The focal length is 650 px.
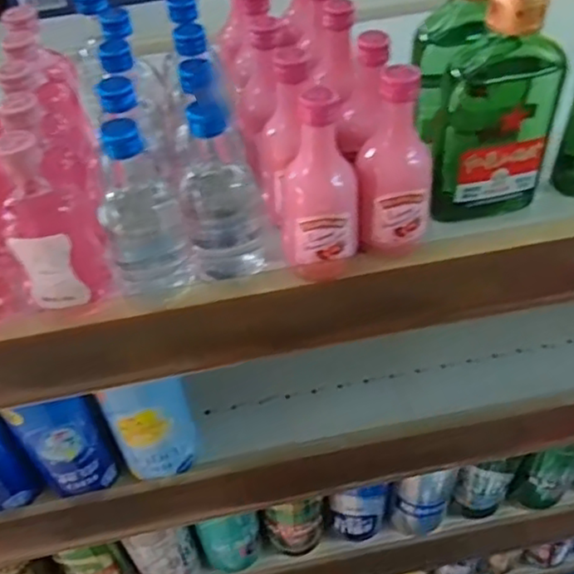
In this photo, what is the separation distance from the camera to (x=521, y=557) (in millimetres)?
858

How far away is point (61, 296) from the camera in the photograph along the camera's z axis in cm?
32.4

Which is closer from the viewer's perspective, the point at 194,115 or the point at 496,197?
the point at 194,115

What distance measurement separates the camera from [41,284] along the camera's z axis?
0.32 metres

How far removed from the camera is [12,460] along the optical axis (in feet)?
1.47

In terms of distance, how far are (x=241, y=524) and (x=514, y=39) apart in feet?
1.55

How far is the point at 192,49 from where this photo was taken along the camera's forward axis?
35.0cm

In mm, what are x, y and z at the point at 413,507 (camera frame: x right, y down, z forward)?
(126, 219, 645)

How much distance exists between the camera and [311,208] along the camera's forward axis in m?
0.32

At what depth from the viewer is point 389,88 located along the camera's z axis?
11.84 inches

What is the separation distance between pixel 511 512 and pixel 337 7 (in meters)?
0.56

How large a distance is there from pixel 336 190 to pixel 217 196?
66 mm

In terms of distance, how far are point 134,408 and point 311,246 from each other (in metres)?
0.18

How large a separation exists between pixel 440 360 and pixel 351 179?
275mm

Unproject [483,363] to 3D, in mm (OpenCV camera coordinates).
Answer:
(167, 65, 553)

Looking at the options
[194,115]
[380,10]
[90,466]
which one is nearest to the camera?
[194,115]

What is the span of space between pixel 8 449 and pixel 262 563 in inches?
13.86

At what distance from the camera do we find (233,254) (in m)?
0.35

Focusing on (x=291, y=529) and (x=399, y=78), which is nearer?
(x=399, y=78)

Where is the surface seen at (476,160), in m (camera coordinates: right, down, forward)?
(0.101, -0.067, 0.347)

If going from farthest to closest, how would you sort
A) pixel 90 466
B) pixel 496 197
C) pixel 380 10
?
pixel 380 10
pixel 90 466
pixel 496 197

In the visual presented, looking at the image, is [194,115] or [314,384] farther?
[314,384]

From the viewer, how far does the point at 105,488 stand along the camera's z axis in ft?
1.58
